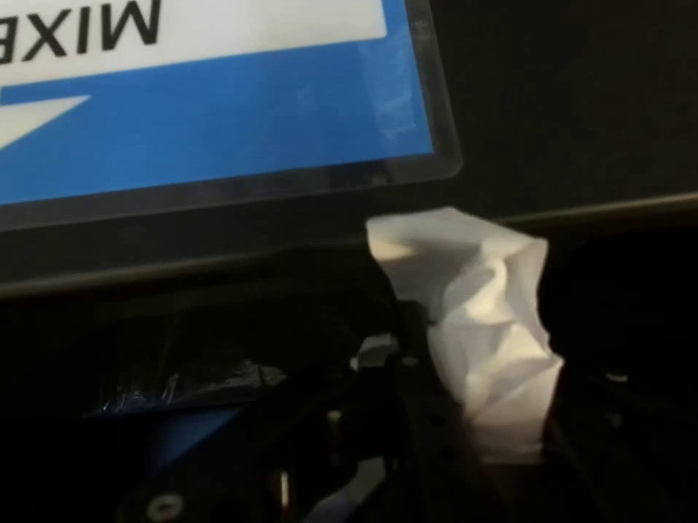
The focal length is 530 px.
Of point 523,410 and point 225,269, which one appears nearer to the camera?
point 523,410

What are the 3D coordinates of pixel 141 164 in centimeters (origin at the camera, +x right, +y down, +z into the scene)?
(-5.8, -2.7, 14.8)

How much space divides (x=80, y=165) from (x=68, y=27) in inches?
1.90

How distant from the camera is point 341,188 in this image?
0.14m

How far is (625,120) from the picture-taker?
0.485ft

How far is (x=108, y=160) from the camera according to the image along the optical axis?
149 millimetres

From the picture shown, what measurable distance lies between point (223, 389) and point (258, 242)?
396 mm

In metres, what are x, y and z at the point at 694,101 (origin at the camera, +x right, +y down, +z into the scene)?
(0.095, -0.044, 0.149)

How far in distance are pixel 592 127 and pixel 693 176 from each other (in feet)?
0.09

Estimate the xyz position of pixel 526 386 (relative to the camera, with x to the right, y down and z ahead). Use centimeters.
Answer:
(3.6, 2.5, 10.9)

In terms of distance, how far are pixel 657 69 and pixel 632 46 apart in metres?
0.01

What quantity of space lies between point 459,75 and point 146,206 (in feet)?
0.31

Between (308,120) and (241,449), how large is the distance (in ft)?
0.30

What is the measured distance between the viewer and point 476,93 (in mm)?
152

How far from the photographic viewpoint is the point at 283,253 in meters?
0.14

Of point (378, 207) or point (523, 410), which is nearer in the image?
point (523, 410)

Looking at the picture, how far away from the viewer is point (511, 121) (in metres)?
0.15

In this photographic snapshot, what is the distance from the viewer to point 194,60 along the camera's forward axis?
15.7 centimetres

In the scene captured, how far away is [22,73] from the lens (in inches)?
6.23

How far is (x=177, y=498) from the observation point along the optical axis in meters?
0.08
